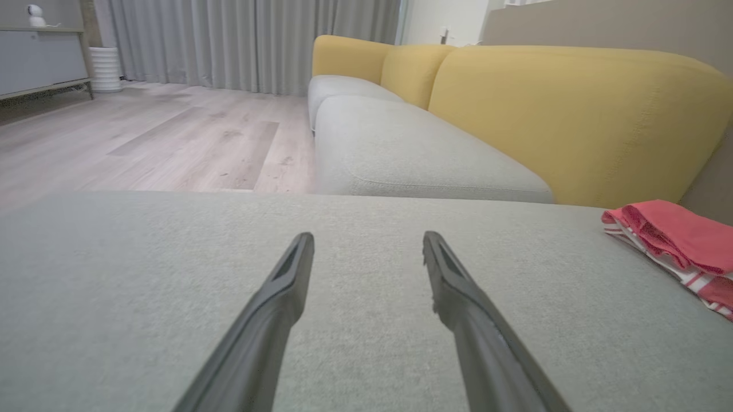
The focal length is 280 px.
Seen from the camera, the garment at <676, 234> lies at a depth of thirty-two centimetres.
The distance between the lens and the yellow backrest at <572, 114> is seventy centimetres.
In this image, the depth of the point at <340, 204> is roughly thirty-seven centimetres.
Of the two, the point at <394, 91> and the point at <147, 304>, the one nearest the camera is the point at <147, 304>.
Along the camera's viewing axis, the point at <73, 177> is one hundred six centimetres out.
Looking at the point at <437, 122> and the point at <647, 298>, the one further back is the point at <437, 122>.
